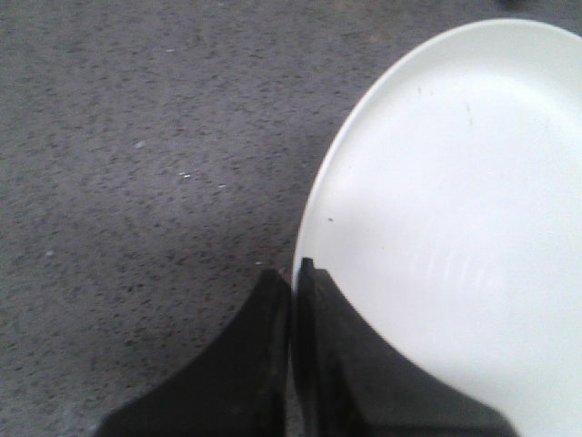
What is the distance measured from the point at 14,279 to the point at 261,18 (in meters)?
0.24

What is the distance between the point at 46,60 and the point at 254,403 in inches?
12.00

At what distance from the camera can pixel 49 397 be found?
225 millimetres

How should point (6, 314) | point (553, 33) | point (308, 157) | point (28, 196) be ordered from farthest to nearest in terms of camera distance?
point (308, 157)
point (28, 196)
point (6, 314)
point (553, 33)

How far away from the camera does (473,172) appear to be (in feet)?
0.58

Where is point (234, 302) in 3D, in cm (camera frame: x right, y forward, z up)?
(-3.3, 25.7, -6.0)

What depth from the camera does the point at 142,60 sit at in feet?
1.01

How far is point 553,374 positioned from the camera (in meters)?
0.18

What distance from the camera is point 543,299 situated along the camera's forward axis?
18.4cm

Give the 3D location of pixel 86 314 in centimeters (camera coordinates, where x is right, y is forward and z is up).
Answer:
(-11.0, 24.2, -6.3)

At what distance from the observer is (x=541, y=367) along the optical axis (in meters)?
0.18

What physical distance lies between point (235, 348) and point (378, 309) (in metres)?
0.09

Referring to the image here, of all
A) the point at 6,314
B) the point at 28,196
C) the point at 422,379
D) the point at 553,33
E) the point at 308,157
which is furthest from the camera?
the point at 308,157

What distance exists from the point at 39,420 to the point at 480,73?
0.26 meters

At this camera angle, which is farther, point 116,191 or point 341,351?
point 116,191

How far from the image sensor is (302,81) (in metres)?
0.32

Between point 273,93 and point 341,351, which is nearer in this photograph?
point 341,351

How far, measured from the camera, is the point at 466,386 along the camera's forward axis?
17.2 cm

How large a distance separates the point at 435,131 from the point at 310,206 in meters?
0.06

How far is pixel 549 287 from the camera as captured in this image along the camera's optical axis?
185mm

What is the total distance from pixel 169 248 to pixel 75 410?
92 millimetres

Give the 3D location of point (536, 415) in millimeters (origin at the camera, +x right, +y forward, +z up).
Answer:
(98, 179, -87)

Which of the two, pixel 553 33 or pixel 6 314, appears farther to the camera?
pixel 6 314
